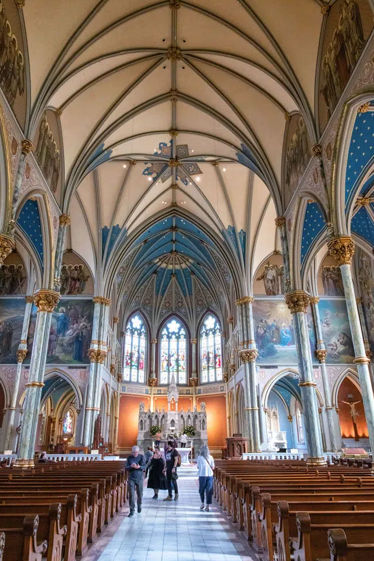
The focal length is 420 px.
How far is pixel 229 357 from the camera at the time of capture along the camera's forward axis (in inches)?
1329

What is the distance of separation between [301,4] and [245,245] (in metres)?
13.9

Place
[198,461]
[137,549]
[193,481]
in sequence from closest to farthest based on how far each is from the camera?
[137,549] < [198,461] < [193,481]

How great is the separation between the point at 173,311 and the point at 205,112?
2441cm

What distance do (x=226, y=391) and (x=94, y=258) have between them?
17.0 metres

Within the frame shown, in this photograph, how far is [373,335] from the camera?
24.2m

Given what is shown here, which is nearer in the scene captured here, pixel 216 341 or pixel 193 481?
pixel 193 481

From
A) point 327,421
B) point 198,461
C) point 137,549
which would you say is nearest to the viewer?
point 137,549

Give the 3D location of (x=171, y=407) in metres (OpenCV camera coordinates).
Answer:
(-1.26, 10.37, 34.13)

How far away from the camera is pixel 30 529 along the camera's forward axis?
3.60 m

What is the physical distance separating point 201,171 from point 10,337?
589 inches

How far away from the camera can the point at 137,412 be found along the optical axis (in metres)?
36.8

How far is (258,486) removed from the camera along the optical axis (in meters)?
6.38

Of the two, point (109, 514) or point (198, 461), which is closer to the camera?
point (109, 514)

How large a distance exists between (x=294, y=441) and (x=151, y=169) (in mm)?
22085

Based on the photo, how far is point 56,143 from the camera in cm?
1668

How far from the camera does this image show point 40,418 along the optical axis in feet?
102

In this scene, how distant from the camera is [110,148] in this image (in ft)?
65.5

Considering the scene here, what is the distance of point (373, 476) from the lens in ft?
30.4

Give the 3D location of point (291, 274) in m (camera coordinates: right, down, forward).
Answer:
(4.17, -0.22, 16.66)

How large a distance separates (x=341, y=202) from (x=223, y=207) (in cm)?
1280

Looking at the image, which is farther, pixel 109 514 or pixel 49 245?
pixel 49 245

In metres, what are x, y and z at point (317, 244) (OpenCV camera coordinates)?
(5.23, -1.46, 16.68)
